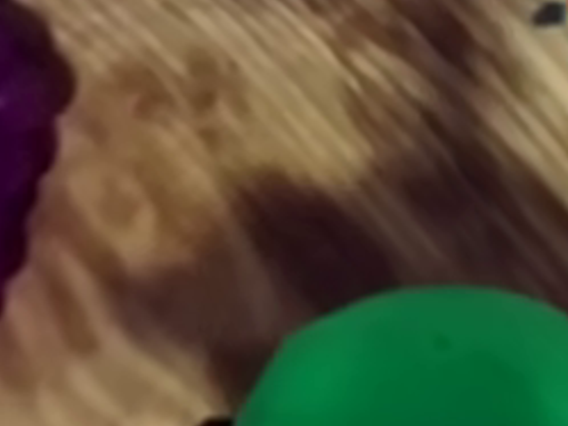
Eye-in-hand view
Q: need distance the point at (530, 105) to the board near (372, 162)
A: Approx. 1.5 inches
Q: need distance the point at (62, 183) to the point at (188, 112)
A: Approx. 1.6 inches
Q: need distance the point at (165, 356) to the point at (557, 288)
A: Approx. 3.8 inches
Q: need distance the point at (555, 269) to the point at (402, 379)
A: Approx. 3.6 inches
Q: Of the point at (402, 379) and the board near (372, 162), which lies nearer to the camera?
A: The point at (402, 379)
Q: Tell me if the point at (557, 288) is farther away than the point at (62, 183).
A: No
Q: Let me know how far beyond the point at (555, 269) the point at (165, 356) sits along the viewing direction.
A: Approx. 1.4 inches
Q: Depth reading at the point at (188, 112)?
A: Approx. 8.2 inches
